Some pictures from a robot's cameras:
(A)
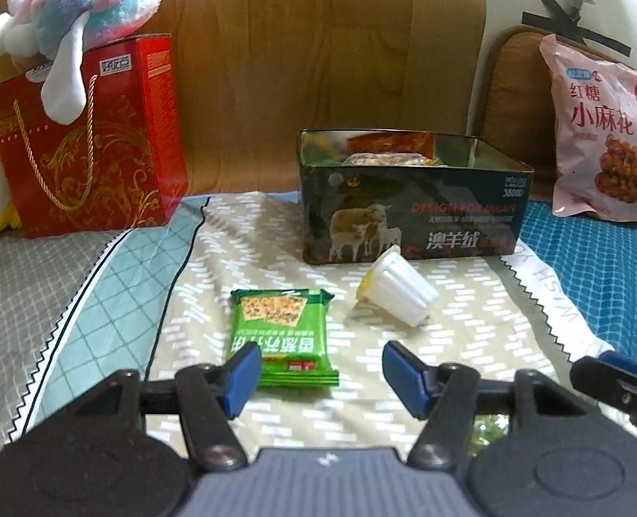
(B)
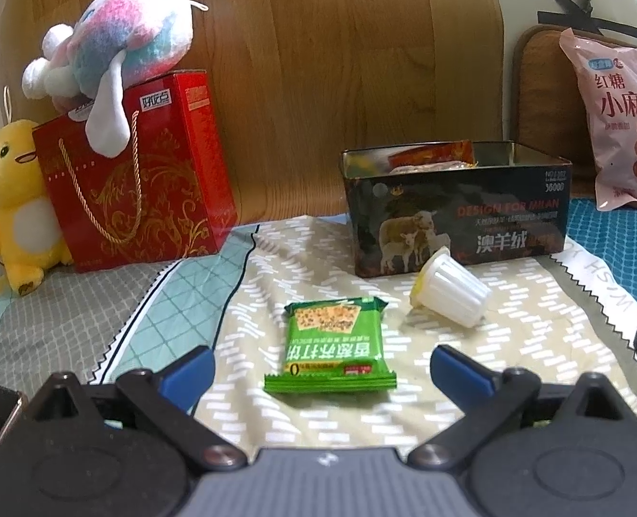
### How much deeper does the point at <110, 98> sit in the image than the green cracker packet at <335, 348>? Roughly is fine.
roughly 0.05 metres

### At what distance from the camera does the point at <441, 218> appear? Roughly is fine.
roughly 0.27 metres

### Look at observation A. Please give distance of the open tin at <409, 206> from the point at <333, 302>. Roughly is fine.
roughly 0.10 metres

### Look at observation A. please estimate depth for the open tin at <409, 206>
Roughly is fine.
roughly 0.27 metres

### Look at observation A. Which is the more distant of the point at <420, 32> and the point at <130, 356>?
the point at <420, 32>

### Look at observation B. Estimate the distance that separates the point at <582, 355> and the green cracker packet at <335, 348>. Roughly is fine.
roughly 0.16 metres

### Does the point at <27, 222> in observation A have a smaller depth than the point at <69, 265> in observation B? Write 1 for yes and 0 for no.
1

